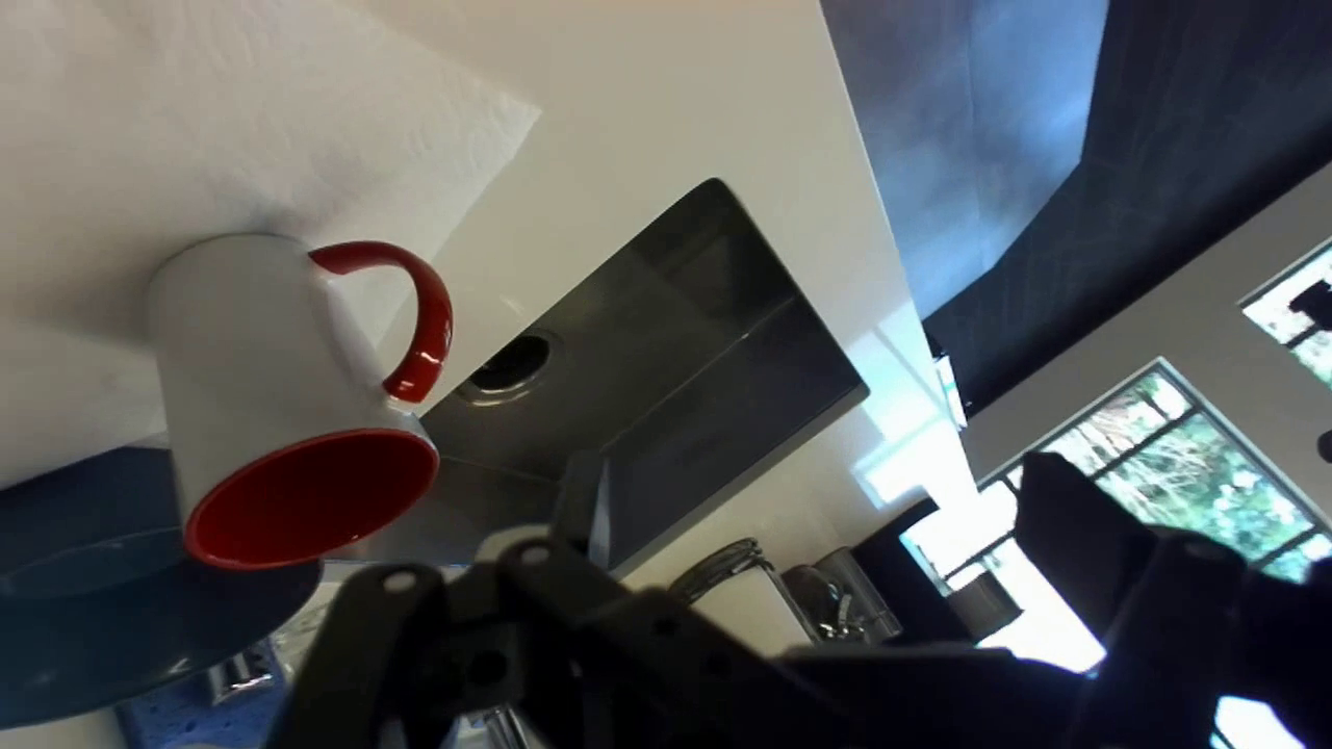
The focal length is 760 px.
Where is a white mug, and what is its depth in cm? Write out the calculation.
Position in the image: (339, 480)
Edges: (288, 239), (337, 546)
Span in pixels = sqrt((337 - 288)^2 + (546 - 239)^2) = 311 px
True span: about 12.6 cm
Depth = focal length * true span / span in pixels = 760 * 12.6 / 311 = 30.8 cm
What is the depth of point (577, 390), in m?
0.87
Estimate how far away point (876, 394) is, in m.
0.90
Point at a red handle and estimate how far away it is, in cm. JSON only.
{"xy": [349, 256], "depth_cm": 30.6}
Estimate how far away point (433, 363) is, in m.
0.29
